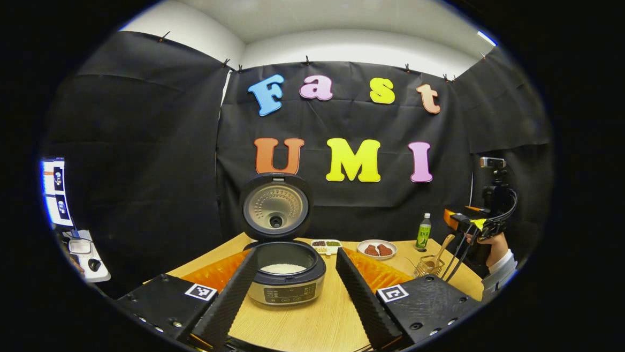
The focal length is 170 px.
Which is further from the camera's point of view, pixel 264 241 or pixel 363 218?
pixel 363 218

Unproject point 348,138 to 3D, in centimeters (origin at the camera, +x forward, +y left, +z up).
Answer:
(107.8, -23.4, 27.8)

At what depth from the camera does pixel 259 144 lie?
108.0 centimetres

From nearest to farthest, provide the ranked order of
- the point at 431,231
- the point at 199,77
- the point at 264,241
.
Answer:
1. the point at 264,241
2. the point at 199,77
3. the point at 431,231

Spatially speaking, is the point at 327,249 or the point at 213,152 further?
the point at 213,152

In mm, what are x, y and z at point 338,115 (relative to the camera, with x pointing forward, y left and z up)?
(1066, -180, 453)

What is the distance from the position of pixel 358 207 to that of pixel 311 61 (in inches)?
50.00

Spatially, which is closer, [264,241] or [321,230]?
[264,241]

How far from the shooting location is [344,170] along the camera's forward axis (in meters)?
1.087

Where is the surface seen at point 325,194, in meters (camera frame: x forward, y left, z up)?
(1.082, -0.081, -0.136)

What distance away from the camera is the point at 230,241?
2.426 ft

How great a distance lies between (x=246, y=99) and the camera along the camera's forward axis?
1.060 m

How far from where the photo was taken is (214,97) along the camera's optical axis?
92.9 centimetres

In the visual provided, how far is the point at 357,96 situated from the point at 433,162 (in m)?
0.734

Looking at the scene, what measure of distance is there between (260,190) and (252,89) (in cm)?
101.4

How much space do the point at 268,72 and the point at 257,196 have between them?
3.728 ft

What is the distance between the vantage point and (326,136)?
1.085 metres

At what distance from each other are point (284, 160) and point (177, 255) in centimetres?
100.0

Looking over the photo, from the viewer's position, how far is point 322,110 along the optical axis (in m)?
1.077

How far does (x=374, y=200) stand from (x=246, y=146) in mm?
935

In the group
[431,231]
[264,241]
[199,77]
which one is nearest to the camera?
[264,241]

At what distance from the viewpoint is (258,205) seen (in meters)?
0.481

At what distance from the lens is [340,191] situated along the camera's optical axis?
1078mm
